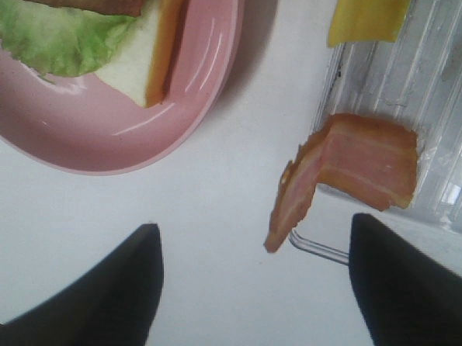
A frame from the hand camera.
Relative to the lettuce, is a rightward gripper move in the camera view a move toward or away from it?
Away from

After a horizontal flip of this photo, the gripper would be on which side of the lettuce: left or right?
Left

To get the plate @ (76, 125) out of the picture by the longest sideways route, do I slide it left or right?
Right

